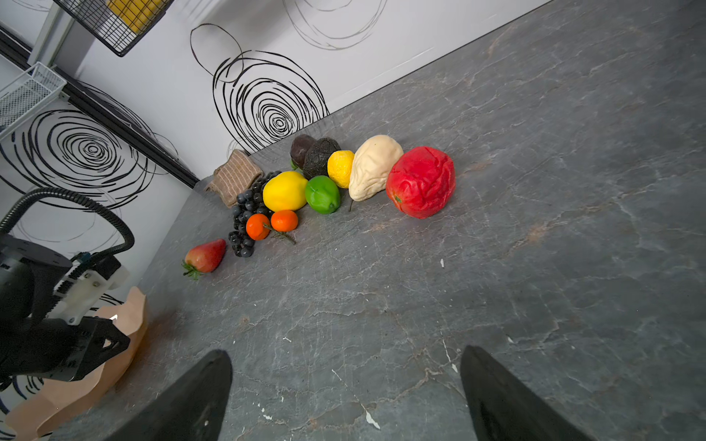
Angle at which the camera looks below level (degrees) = 44
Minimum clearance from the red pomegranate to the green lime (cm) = 10.5
